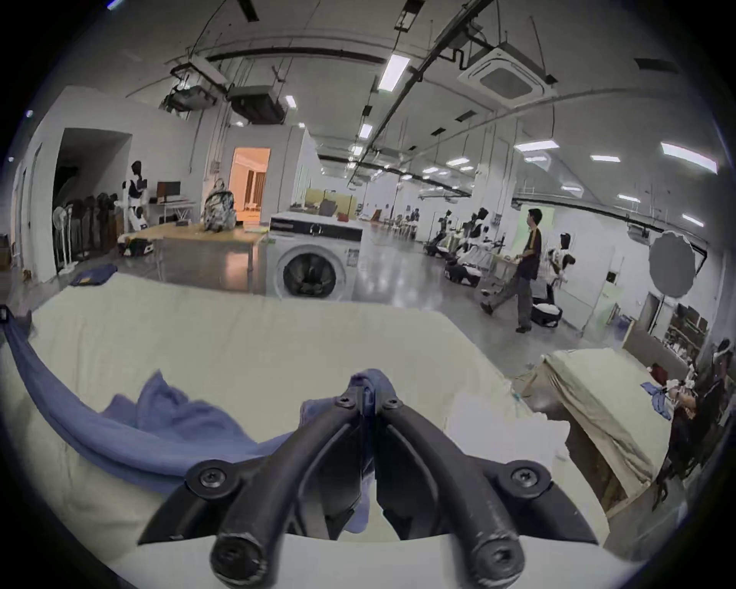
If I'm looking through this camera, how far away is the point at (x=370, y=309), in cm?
I'd estimate 86.7 centimetres.
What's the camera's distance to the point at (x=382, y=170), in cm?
I'd say 657.1 centimetres.
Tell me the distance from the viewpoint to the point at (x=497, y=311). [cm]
294.1 centimetres or so.
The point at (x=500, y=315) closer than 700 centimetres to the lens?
yes
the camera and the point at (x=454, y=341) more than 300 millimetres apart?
yes
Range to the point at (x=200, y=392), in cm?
34.1 centimetres, roughly.
